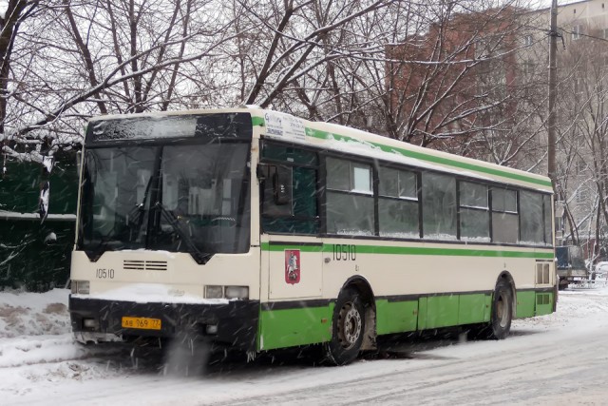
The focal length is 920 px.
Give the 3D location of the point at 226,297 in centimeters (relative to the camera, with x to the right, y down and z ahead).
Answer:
(-85, 104, 1009)

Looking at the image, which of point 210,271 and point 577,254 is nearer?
point 210,271

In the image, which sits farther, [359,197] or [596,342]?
[596,342]

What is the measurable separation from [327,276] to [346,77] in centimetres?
892

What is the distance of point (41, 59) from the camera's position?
43.2 feet

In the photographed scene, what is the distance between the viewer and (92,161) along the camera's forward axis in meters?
11.2

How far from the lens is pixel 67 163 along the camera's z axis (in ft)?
47.5

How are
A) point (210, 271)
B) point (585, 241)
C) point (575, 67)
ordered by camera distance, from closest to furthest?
point (210, 271) → point (575, 67) → point (585, 241)

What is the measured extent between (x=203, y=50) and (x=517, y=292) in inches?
307

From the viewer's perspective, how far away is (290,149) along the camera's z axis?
11008 millimetres

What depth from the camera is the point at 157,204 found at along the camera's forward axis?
1059cm

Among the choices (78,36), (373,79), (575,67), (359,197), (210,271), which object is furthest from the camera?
(575,67)

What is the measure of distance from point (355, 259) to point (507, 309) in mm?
5904

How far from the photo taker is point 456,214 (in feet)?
50.1

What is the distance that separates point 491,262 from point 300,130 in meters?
6.50

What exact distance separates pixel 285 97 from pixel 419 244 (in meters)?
5.48

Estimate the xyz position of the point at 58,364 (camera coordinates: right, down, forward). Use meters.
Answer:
(-2.71, 1.78, 10.10)

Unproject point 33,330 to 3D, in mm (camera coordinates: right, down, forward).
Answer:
(-3534, 1665, 11984)

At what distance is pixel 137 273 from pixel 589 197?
52905 mm

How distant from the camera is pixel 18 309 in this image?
41.0 feet

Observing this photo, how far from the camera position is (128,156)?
11.0 m

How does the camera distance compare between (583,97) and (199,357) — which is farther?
(583,97)

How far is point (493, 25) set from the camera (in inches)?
772
